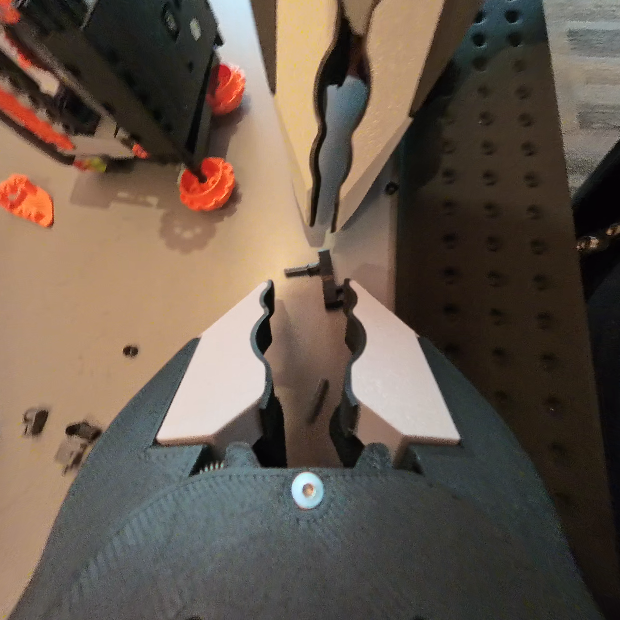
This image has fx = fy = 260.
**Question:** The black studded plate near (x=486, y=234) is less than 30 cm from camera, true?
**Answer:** Yes

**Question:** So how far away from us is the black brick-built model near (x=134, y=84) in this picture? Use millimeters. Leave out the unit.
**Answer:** 118

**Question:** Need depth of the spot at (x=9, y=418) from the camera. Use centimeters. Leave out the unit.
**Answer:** 16

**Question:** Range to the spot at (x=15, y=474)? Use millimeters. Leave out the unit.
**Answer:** 154

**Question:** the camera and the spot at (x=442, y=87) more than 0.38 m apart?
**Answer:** No

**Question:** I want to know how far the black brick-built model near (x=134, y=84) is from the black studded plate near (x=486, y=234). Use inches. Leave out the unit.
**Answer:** 8

